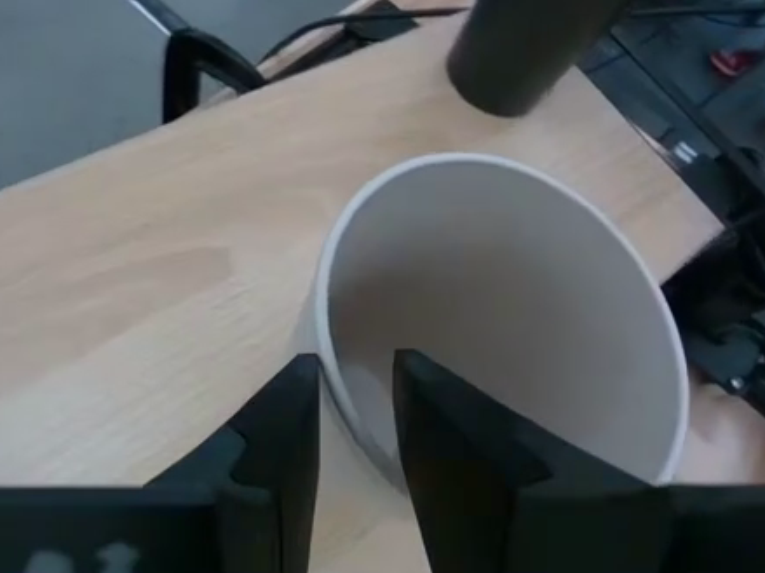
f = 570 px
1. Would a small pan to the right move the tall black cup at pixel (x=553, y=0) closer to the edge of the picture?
No.
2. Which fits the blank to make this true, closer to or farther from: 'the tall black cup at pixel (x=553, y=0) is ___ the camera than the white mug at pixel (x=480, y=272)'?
Farther from.
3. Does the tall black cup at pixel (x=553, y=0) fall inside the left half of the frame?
No.
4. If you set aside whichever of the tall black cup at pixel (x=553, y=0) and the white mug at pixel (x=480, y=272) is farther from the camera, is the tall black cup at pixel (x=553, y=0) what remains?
No.
